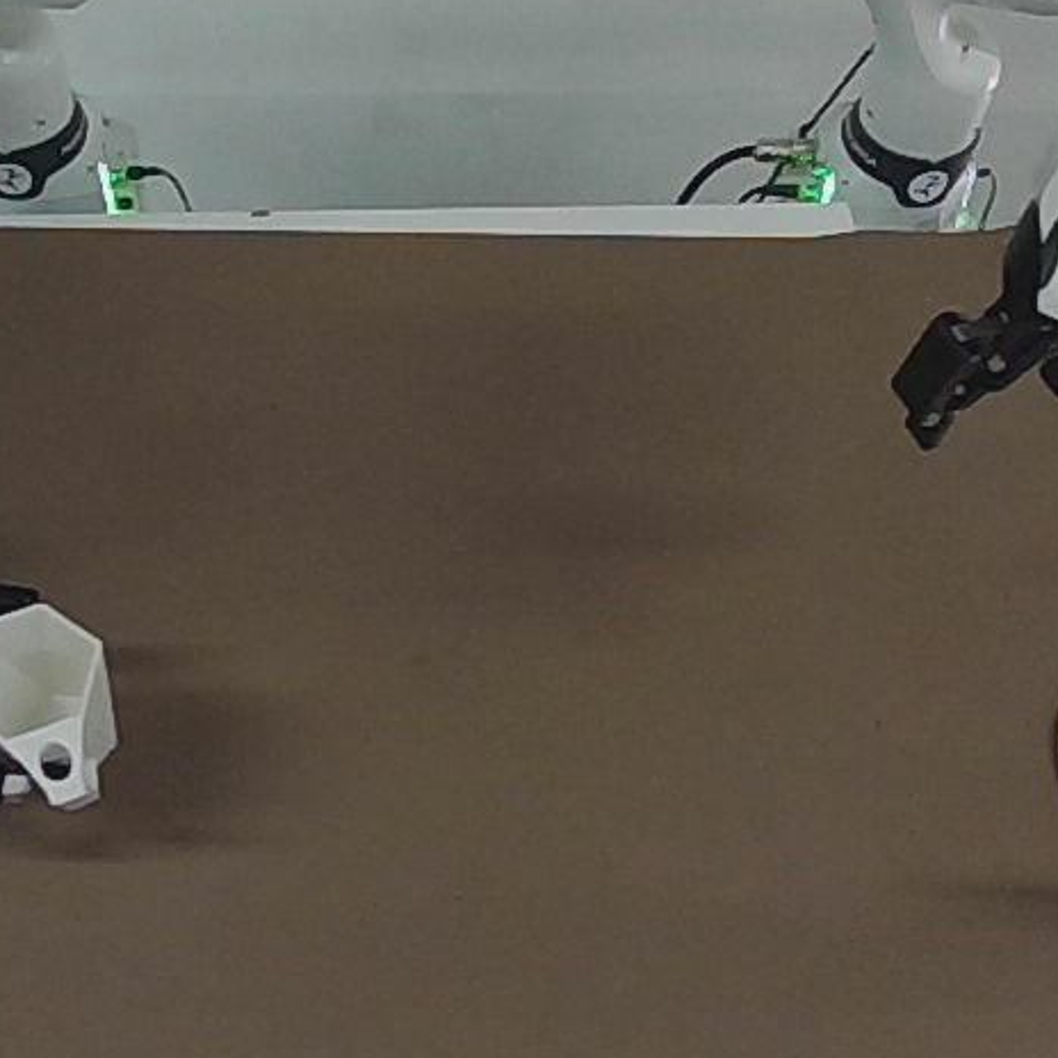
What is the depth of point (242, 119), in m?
1.916
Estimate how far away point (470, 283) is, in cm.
120.9
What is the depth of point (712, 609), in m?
1.023
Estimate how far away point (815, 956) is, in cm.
87.7
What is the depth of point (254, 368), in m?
1.151
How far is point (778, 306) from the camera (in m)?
1.203
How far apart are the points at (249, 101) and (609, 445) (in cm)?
101.0
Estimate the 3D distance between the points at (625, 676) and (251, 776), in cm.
26.9
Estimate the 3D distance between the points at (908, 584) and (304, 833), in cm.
47.7
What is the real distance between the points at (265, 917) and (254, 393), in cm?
43.4
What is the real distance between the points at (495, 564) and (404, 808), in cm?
20.5
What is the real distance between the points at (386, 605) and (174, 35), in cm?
107.6
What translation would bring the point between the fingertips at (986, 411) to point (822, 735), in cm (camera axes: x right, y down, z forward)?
-4.0, 21.1, 19.0
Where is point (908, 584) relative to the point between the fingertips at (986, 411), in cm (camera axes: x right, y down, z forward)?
4.3, 11.1, 26.2
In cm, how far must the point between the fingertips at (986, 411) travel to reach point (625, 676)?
32.4
